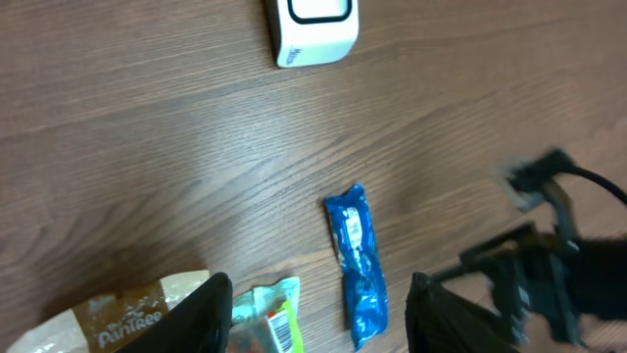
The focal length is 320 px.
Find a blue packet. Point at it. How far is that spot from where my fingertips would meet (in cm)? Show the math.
Where the fingertips would meet: pixel (312, 289), depth ≈ 9.5 cm
Blue packet: pixel (347, 206), depth ≈ 38.3 cm
Ahead = object depth - fingertip depth = 38.3 - 9.5 = 28.8 cm
Right of the fingertips ≈ 3.9 cm
Down from the fingertips ≈ 0.1 cm
Distance = √(ahead² + right² + down²) = √(28.8² + 3.9² + 0.1²) = 29.1 cm
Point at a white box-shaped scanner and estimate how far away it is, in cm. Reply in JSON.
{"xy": [314, 25], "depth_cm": 33.0}
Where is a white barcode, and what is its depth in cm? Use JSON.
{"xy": [279, 320], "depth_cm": 31.4}
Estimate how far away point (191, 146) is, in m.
0.35
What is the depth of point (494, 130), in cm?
48.5
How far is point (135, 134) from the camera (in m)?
0.33
